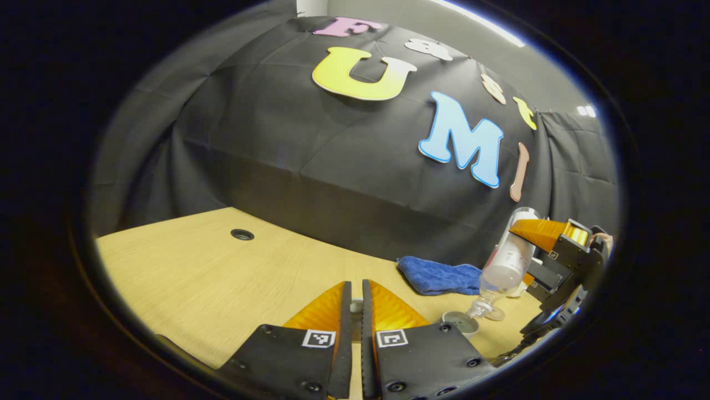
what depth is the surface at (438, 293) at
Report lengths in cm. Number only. 34.3
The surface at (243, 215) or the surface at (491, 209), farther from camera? surface at (491, 209)
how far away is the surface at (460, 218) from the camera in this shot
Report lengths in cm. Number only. 53.7
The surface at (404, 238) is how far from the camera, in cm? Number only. 52.9
